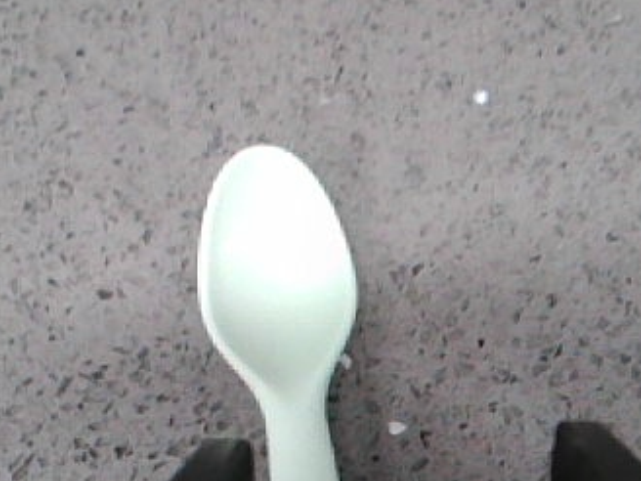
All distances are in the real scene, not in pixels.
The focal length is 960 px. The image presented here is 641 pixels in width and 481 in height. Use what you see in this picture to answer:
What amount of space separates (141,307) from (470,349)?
0.071 m

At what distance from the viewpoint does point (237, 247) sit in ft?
0.671

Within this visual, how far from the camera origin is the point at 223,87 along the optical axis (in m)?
0.232

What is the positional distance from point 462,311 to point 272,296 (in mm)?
42

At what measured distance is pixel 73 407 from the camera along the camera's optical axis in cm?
20.3

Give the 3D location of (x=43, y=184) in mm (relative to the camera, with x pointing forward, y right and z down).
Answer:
(223, -62, -12)

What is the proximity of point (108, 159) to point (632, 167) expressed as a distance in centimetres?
12.1

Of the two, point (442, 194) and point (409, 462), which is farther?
point (442, 194)

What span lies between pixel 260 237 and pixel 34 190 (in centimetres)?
5.5

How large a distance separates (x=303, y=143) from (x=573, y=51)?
7.1 centimetres

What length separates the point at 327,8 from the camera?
24.0cm

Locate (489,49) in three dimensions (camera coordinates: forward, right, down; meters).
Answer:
(0.234, 0.041, -0.047)

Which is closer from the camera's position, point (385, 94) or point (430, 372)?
point (430, 372)

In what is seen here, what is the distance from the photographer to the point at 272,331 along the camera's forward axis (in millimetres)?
198

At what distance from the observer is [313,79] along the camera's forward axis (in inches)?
9.14

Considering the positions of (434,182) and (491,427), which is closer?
(491,427)

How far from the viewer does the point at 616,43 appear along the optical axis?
235 mm

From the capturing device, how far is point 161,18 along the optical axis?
0.785ft

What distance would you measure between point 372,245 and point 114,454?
7.0 centimetres

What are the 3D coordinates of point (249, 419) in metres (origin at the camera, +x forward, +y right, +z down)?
(0.202, -0.015, 0.037)

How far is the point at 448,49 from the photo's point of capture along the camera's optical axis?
235mm
